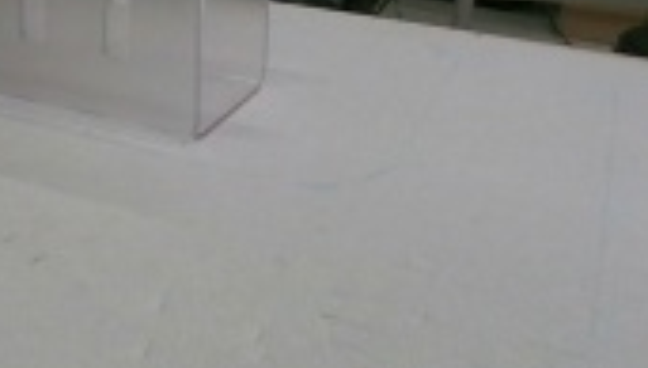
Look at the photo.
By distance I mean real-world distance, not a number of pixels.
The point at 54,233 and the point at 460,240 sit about 12.3 cm from each other.
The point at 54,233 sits 24.3 cm from the camera.
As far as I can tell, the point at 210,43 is 35.2 cm from the camera.
